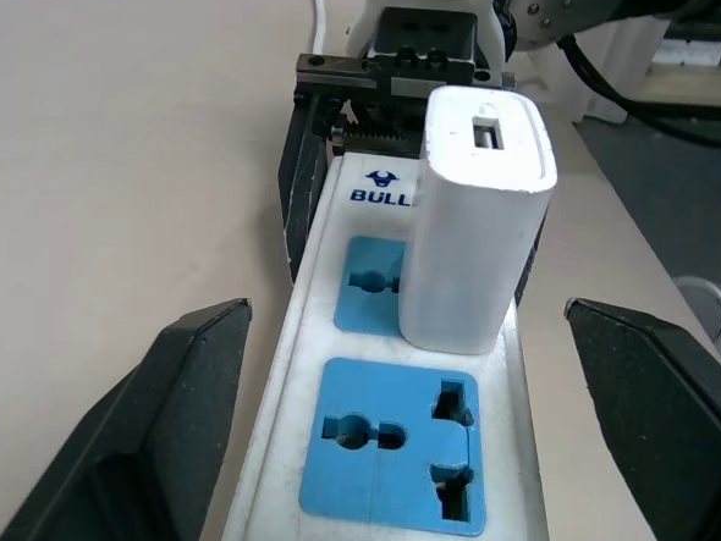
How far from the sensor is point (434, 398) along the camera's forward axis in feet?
0.32

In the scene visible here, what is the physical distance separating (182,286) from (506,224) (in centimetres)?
11.2

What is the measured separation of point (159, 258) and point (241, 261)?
28 mm

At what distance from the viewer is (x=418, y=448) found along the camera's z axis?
0.09 metres

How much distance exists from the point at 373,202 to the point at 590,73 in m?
0.24

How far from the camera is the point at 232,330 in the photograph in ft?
0.31

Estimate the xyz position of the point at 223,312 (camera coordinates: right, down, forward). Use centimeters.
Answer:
(-2.6, 0.8, 9.2)

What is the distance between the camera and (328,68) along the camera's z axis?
0.543ft

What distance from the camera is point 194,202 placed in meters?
0.19

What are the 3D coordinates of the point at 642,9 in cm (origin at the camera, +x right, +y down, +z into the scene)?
(14.4, -13.4, 24.6)

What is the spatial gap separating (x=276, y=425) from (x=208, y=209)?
0.11 meters

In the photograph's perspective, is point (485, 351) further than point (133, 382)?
Yes

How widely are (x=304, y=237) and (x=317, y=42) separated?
0.672ft

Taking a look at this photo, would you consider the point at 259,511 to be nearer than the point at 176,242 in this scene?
Yes

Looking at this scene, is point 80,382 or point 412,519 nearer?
point 412,519

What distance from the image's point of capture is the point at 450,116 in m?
0.10

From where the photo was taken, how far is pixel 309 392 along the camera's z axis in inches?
3.91

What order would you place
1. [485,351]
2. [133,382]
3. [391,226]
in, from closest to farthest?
[133,382]
[485,351]
[391,226]

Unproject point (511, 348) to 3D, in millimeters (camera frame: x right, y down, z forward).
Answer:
(34, 18, 109)

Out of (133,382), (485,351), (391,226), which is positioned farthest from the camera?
(391,226)

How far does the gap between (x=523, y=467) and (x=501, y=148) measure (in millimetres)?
60

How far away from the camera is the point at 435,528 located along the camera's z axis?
82mm

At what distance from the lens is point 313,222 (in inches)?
5.35
